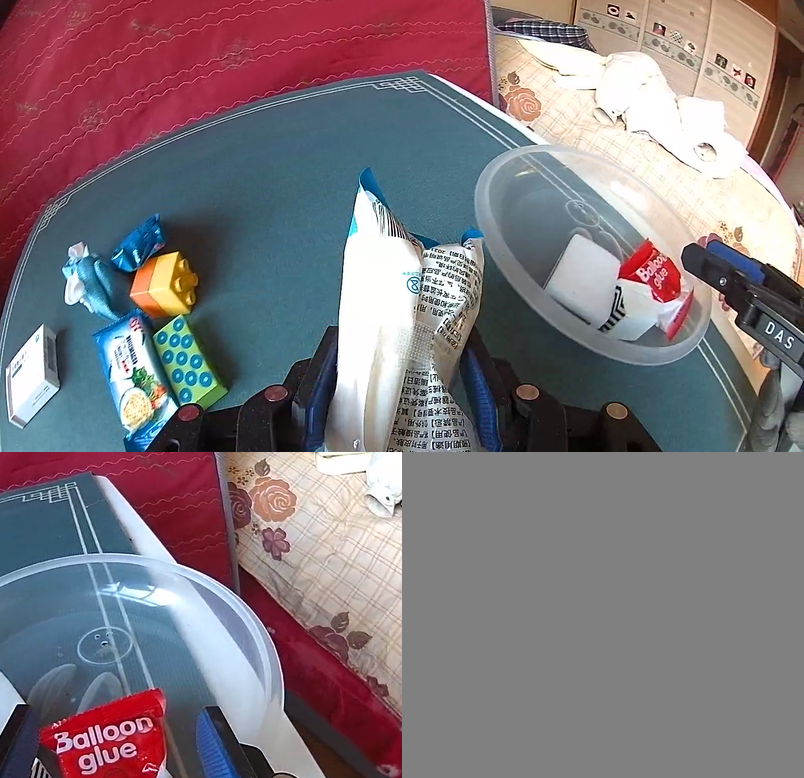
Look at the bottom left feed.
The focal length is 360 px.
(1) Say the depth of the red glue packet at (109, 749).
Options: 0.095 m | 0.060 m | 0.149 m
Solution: 0.149 m
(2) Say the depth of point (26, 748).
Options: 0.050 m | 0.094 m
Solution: 0.094 m
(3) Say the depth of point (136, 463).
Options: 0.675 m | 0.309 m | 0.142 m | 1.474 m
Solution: 0.675 m
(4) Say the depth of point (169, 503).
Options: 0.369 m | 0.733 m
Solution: 0.733 m
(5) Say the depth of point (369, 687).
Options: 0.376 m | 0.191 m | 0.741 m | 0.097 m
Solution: 0.741 m
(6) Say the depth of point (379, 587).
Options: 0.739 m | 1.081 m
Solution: 0.739 m
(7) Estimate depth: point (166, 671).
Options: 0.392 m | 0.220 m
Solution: 0.220 m
